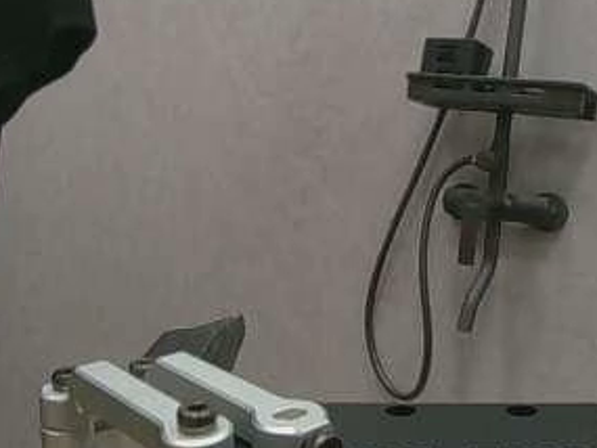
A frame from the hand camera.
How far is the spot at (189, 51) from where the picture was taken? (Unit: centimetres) Maybe 166.6 centimetres.
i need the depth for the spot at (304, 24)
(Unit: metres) The spot at (304, 24) sits about 1.507 metres away.
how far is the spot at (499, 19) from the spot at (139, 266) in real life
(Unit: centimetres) Approximately 88.5 centimetres.
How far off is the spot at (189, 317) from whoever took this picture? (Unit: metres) The camera is 1.650 metres from the spot at (189, 317).
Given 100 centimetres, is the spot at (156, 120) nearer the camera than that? No.
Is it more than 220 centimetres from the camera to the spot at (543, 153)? No.
